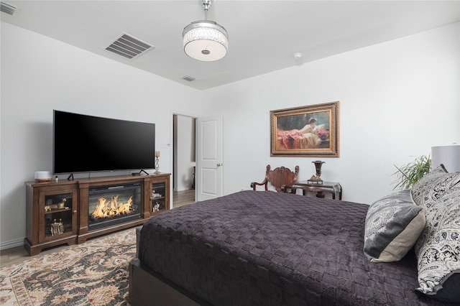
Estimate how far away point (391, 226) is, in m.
0.876
